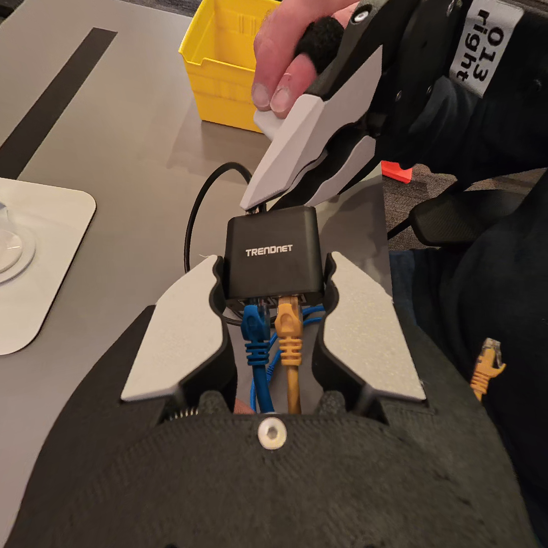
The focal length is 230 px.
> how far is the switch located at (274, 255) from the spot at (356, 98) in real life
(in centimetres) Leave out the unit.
9.4
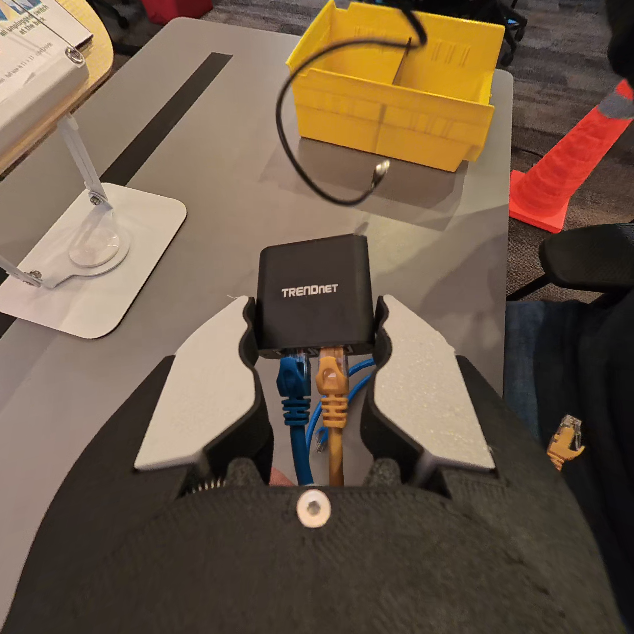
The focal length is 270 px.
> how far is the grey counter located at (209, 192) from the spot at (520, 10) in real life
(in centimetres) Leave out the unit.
336.2
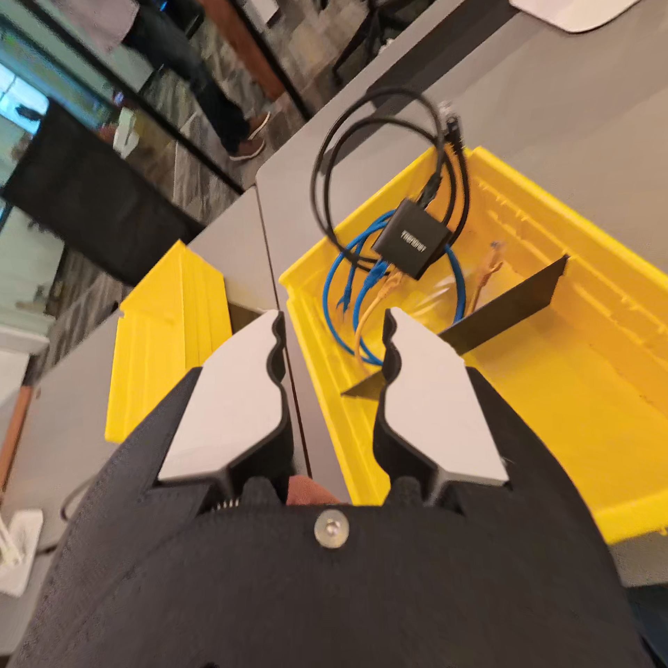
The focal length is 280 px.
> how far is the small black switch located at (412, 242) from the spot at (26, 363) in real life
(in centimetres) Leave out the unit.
555.5
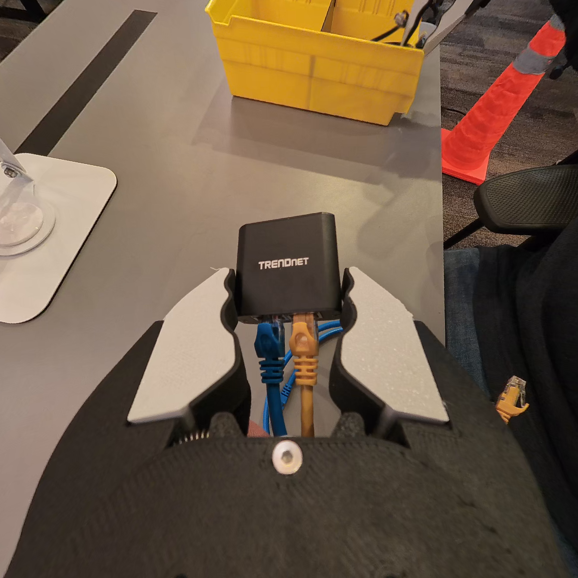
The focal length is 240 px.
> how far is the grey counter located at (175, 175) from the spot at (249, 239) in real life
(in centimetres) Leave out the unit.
29.6
